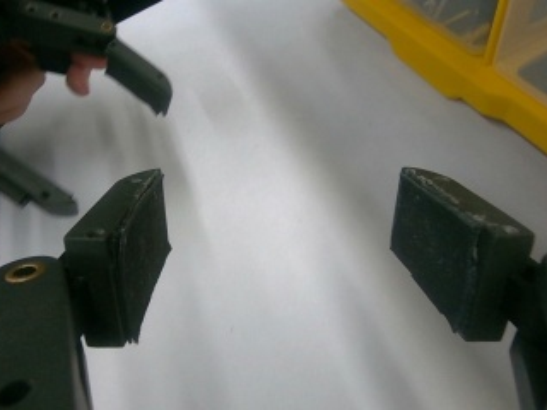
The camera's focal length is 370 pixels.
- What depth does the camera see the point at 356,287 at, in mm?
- 169 millimetres
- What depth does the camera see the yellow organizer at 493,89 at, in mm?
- 177 millimetres
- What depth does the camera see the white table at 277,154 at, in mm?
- 221 millimetres
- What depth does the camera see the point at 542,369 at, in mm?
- 68 millimetres
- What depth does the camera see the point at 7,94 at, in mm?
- 199 millimetres
